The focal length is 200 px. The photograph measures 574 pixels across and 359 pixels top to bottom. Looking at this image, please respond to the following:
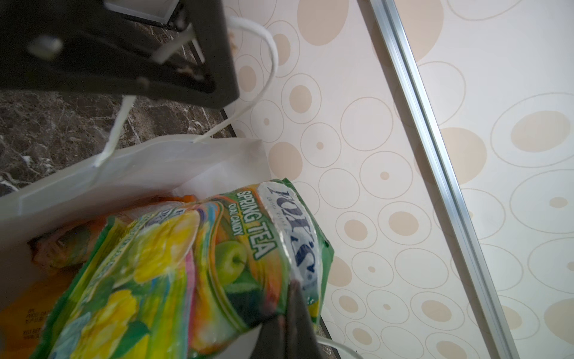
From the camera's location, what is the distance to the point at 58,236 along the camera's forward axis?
19.8 centimetres

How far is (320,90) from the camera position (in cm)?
44.3

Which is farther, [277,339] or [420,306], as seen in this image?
[420,306]

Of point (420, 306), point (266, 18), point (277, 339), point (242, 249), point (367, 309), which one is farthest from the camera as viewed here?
point (367, 309)

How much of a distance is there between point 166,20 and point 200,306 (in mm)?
689

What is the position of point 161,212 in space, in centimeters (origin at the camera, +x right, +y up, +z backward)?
(-8.7, -2.2, -13.8)

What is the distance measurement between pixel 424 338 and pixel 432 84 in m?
0.58

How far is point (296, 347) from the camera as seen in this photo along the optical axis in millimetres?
60

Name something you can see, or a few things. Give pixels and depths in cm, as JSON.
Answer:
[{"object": "orange packet", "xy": [62, 248], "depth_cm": 19.3}]

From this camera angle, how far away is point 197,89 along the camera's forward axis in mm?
85

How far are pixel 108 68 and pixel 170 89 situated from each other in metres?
0.02

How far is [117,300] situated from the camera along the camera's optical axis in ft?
0.29

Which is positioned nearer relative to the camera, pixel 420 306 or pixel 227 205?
pixel 227 205

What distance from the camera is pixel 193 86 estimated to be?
0.09 meters

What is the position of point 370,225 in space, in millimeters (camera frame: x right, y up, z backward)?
(205, -110, -494)

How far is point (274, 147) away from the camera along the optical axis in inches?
21.75

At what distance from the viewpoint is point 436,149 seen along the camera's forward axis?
349mm

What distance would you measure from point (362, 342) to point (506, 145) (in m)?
0.62
